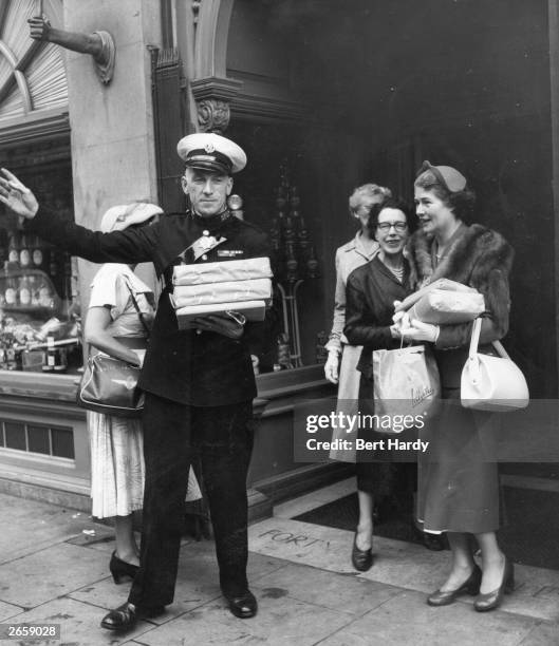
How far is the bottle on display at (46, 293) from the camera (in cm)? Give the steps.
Endpoints: (46, 282), (46, 308)
Physical span ≈ 21.0 cm
Span in pixels = 308 − 282 = 26 px
Focal length ≈ 860 px
Depth = focal length × physical span / span in pixels = 860 × 21.0 / 26 = 694.6 cm
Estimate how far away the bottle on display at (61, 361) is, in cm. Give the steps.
Endpoints: (61, 348), (60, 372)
Physical span ≈ 19.2 cm
Span in pixels = √((61 − 60)² + (372 − 348)²) = 24 px
Depth = focal length × physical span / span in pixels = 860 × 19.2 / 24 = 688.0 cm
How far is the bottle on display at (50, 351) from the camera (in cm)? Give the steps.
Endpoints: (52, 336), (49, 371)
Physical span ≈ 27.9 cm
Span in pixels = √((52 − 49)² + (371 − 336)²) = 35 px
Depth = focal length × physical span / span in pixels = 860 × 27.9 / 35 = 685.5 cm
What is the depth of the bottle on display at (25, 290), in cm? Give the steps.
Endpoints: (25, 275), (25, 305)
Physical span ≈ 25.1 cm
Span in pixels = 305 − 275 = 30 px
Depth = focal length × physical span / span in pixels = 860 × 25.1 / 30 = 719.5 cm
